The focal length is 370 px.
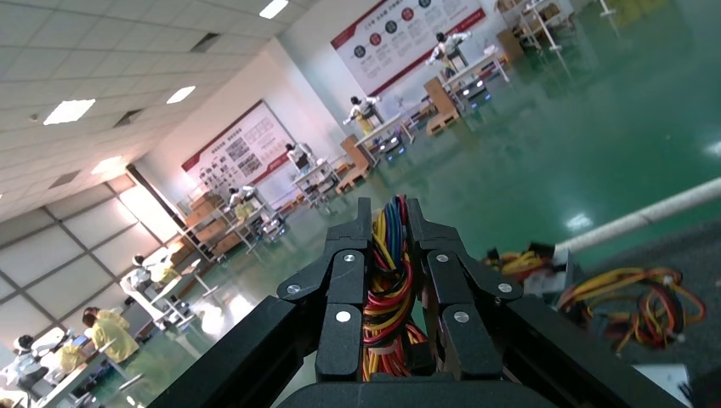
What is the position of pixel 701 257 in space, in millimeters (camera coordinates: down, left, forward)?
(78, -529, 576)

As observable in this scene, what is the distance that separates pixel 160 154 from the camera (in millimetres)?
8178

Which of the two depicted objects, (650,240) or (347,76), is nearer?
(650,240)

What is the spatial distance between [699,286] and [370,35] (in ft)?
22.808

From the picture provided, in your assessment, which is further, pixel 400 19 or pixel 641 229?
pixel 400 19

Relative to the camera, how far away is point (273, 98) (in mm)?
7443

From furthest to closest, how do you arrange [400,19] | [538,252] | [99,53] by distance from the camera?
[400,19] > [99,53] > [538,252]

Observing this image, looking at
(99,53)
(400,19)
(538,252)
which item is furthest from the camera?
(400,19)

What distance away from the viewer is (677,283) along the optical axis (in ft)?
1.231

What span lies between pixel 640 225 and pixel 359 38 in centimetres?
688.0

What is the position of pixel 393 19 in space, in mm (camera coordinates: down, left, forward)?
(-3325, -527, 6536)

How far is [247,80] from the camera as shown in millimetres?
7377

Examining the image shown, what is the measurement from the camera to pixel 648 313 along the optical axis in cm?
39.3

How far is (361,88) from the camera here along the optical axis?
23.114 feet

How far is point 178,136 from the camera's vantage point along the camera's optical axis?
7993 millimetres

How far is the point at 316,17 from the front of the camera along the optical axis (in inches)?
263.48

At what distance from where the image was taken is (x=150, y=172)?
8.363 m

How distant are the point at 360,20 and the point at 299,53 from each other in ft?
4.207

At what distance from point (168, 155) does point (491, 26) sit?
23.036 feet

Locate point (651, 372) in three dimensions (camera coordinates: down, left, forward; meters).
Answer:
(0.158, -0.277, 0.352)

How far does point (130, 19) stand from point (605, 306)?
4.979 meters

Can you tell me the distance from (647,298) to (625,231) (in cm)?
27.7

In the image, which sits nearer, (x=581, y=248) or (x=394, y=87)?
(x=581, y=248)
